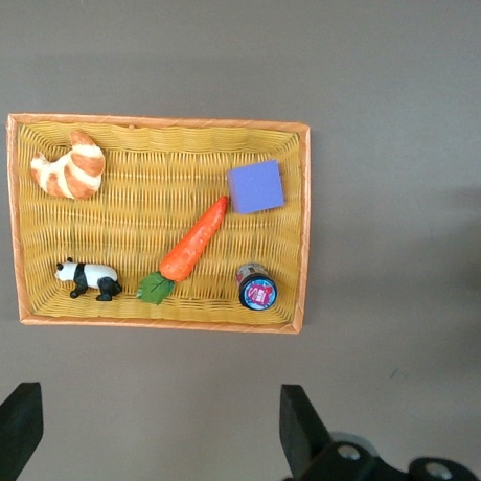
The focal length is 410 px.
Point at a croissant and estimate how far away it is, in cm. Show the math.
Position in the image: (72, 177)
Endpoints: (42, 187), (101, 151)
Size in the image = √((101 - 42)² + (187 - 151)²) = 69 px
Real size ≈ 9.5 cm
Distance from the camera = focal length × real size / size in the image = 410 × 9.5 / 69 = 56.4 cm
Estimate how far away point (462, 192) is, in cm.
59.6
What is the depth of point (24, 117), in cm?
52.2
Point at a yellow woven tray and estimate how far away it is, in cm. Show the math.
Position in the image: (167, 164)
Endpoints: (11, 217), (308, 228)
Size in the image = √((308 - 11)² + (228 - 217)²) = 297 px
Real size ≈ 39.9 cm
Distance from the camera = focal length × real size / size in the image = 410 × 39.9 / 297 = 55.1 cm
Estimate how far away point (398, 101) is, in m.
0.576
